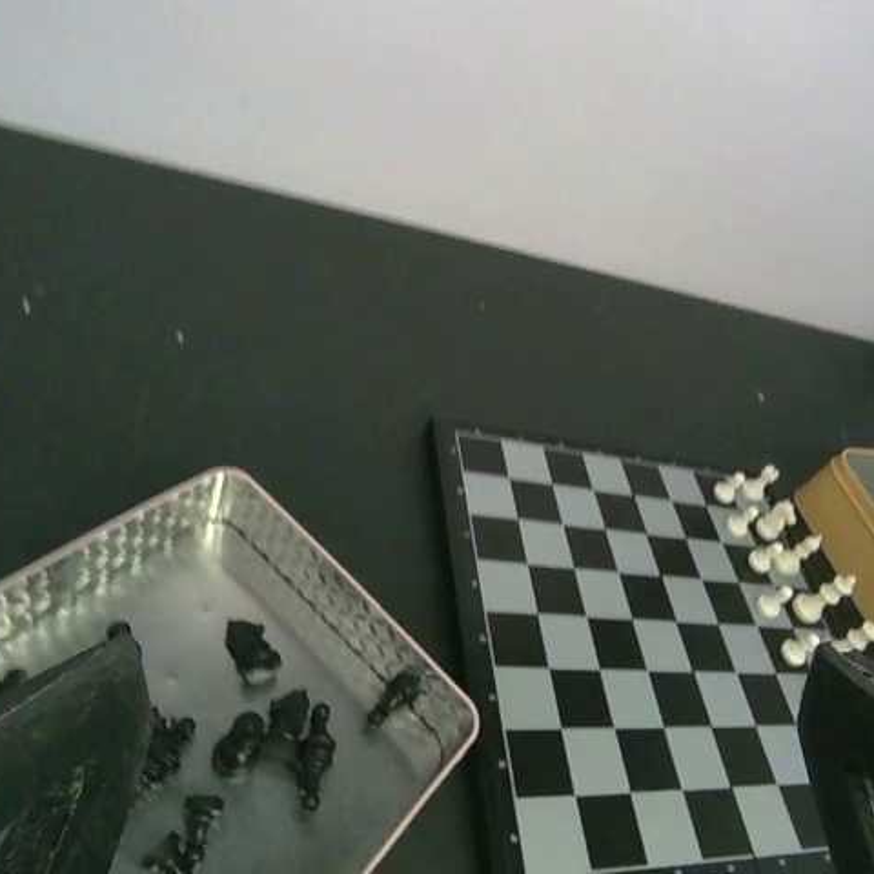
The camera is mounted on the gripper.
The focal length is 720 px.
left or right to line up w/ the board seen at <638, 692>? I'm going with right.
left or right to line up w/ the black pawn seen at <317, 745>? I'm going with left.
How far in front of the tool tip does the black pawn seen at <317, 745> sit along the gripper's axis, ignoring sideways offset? The black pawn seen at <317, 745>: 5.7 inches.
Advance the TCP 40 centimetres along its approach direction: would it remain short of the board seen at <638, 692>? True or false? false
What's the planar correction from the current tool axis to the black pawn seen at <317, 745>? The gripper should go 2.7 inches to the left and 7.0 inches down.
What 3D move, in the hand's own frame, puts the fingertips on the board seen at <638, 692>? Measured from the fingertips in the gripper's own frame, the board seen at <638, 692> lies 3.4 inches to the right, 8.6 inches down and 8.6 inches forward.
